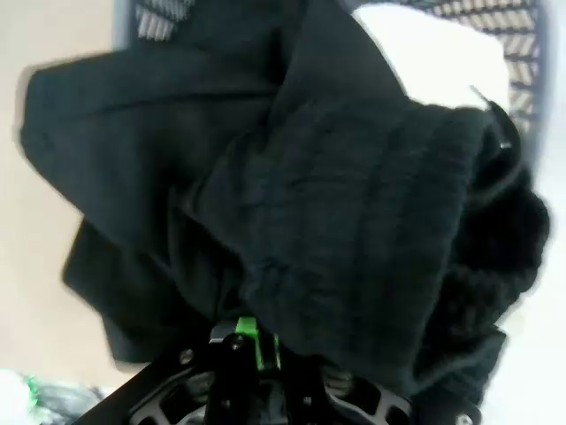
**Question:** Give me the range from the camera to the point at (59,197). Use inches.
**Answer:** I'd say 9.5 inches.

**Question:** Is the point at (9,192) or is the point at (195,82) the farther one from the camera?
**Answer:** My answer is the point at (9,192).

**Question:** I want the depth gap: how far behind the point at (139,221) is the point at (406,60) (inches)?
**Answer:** Something like 2.5 inches.

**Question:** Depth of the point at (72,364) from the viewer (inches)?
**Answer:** 13.5 inches or so.

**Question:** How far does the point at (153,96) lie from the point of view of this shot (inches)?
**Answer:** The point at (153,96) sits about 5.9 inches away.

